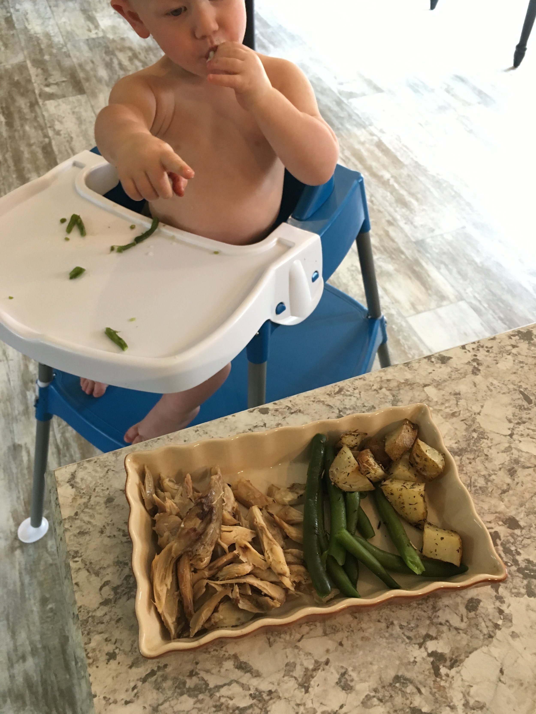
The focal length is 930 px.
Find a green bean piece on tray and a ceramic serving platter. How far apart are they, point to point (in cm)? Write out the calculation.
Green bean piece on tray: pixel (313, 518), depth ≈ 78.8 cm
Ceramic serving platter: pixel (288, 470), depth ≈ 83.8 cm
Offset in the image plane ≈ 4.0 cm
Depth offset = 83.8 - 78.8 = 5.0 cm
Straight-line distance = √(offset in the image plane² + depth offset²) = √(4.0² + 5.0²) = 6.4 cm
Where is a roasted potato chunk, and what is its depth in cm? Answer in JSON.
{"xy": [407, 500], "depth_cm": 79.0}
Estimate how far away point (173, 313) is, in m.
0.96
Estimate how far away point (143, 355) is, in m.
0.92
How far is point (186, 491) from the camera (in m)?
0.80
